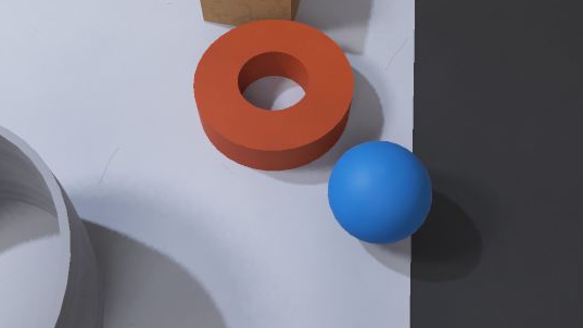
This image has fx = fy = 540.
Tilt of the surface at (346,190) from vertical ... 40 degrees
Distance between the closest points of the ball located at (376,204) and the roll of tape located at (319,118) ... 1.3 centimeters
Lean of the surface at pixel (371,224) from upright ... 27 degrees
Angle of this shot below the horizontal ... 63 degrees
